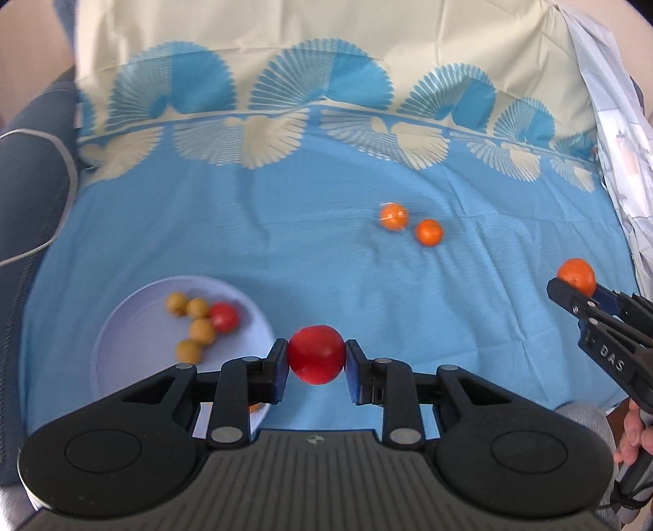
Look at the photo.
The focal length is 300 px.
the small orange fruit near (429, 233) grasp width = 3.7 cm
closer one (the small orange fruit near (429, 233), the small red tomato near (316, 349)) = The small red tomato
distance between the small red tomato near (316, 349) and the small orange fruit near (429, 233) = 30.4 cm
